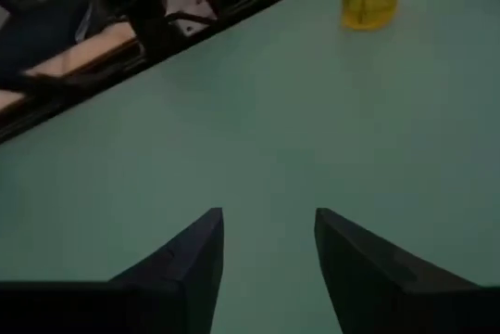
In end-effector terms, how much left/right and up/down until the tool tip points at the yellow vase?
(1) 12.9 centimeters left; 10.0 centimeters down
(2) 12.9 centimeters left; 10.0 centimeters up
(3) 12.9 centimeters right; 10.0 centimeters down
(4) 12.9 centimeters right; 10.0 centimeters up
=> 4
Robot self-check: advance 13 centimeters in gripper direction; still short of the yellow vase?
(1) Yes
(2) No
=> 1
